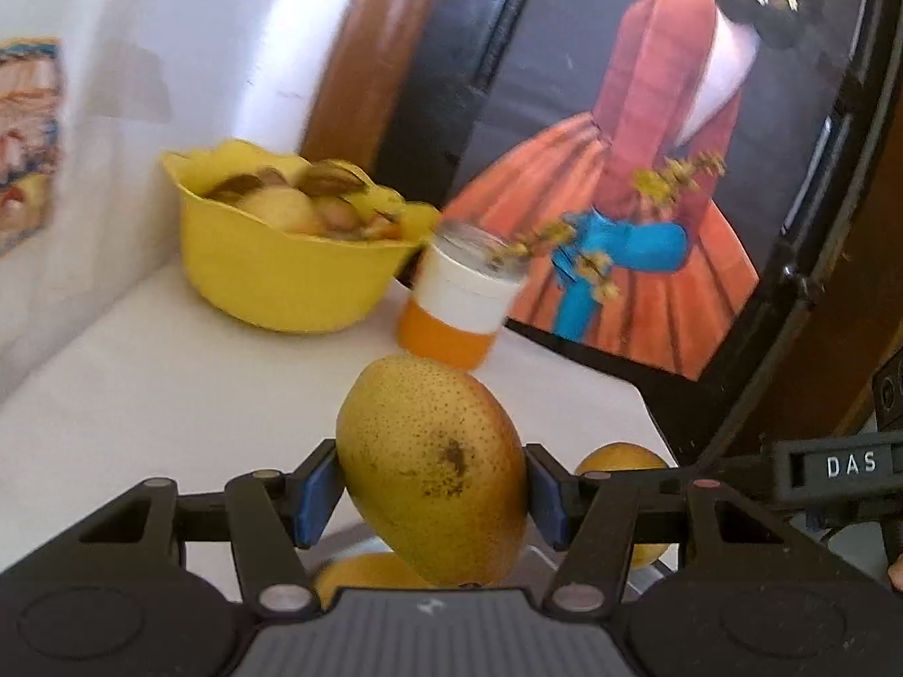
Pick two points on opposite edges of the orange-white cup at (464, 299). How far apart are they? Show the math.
True size ≈ 7.6 cm
Edges: (416, 277), (505, 318)
Apparent size = √((505 - 416)² + (318 - 277)²) = 98 px
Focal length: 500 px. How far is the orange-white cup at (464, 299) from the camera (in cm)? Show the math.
Distance = focal length × true size / apparent size = 500 × 7.6 / 98 = 38.8 cm
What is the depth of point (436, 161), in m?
0.663
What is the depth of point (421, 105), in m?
0.625
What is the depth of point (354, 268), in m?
0.318
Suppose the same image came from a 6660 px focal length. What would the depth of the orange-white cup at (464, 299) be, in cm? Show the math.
Distance = focal length × true size / apparent size = 6660 × 7.6 / 98 = 516.5 cm
